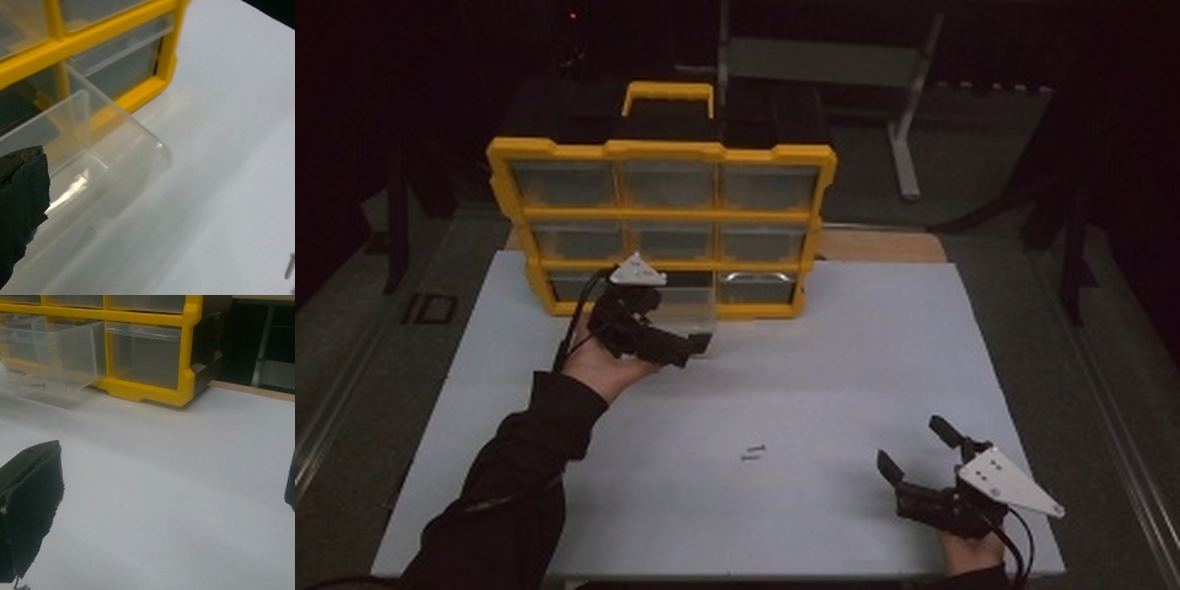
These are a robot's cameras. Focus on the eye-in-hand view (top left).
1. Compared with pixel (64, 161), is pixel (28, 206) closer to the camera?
yes
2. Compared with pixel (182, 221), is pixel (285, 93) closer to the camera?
no
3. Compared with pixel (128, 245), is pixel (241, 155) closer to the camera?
no
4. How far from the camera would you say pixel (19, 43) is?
approximately 161 millimetres
